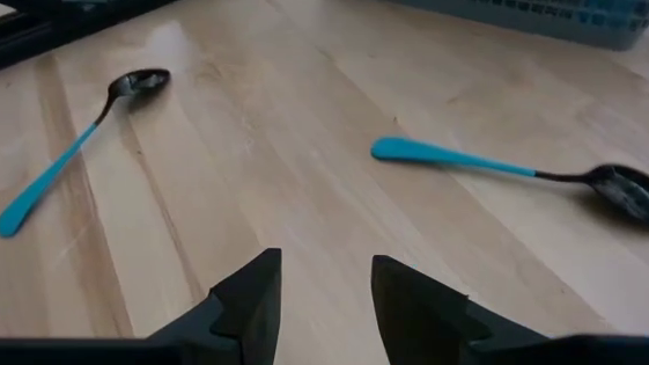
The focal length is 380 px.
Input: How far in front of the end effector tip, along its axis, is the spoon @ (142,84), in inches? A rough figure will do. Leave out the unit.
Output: 10
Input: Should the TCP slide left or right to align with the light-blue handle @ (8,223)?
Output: left
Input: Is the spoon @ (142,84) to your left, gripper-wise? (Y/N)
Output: Y.
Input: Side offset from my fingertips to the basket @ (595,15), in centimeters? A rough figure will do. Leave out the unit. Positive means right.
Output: +24
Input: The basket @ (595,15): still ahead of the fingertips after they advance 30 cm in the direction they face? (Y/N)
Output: N.
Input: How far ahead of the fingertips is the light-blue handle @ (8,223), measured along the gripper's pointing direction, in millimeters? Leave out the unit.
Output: 160
